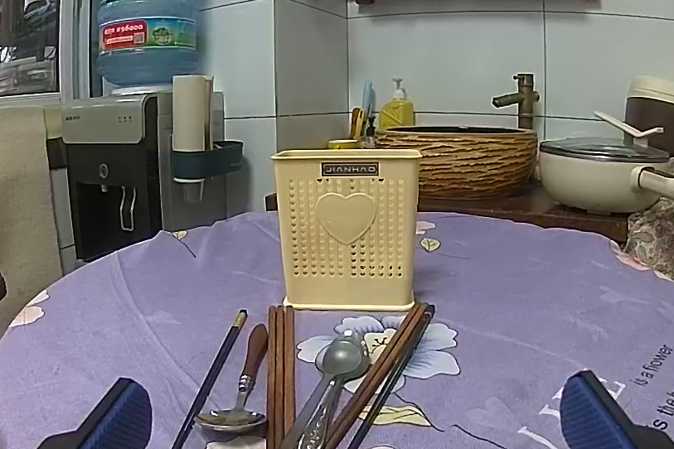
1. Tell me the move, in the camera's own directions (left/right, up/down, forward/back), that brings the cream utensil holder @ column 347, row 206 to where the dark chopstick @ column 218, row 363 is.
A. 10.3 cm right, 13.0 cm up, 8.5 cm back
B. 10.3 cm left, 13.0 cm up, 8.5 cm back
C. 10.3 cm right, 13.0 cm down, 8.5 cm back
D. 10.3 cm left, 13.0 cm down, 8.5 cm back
D
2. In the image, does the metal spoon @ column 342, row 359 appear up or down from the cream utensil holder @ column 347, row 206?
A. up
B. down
B
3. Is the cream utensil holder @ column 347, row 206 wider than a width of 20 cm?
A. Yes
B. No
B
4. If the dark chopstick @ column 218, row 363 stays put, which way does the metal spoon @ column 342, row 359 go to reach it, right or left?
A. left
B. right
A
